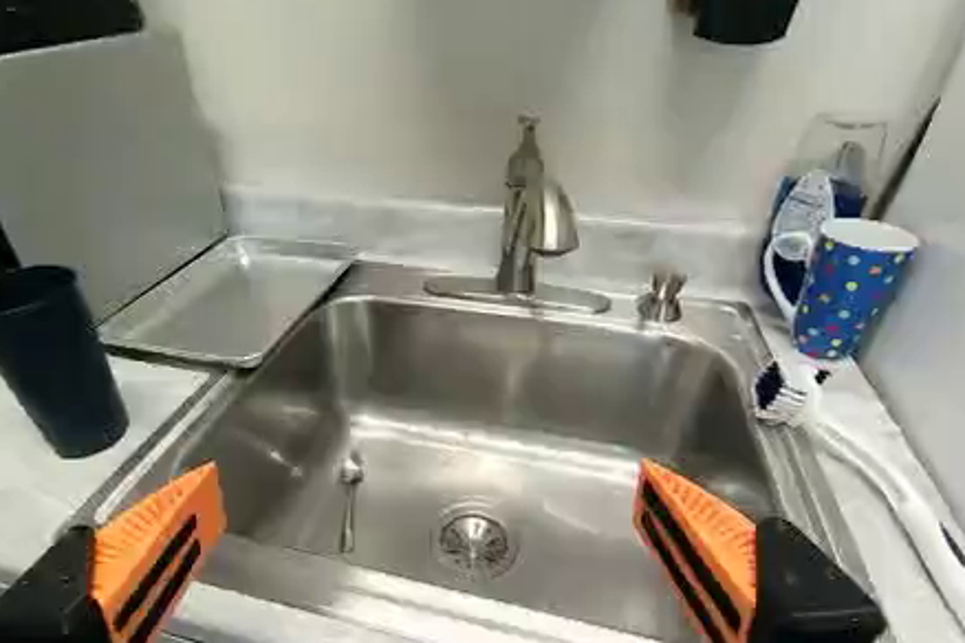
how wide would u say the drain is
(in mm) Format: JSON
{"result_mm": 102}
how far the black cup at x=29, y=313 from the drain at x=474, y=542
(in mm) Format: JSON
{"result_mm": 535}
What does the black cup measure lengthwise? (in mm) Format: JSON
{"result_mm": 180}
Depth estimate for the drain, please. (in mm) Format: JSON
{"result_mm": 675}
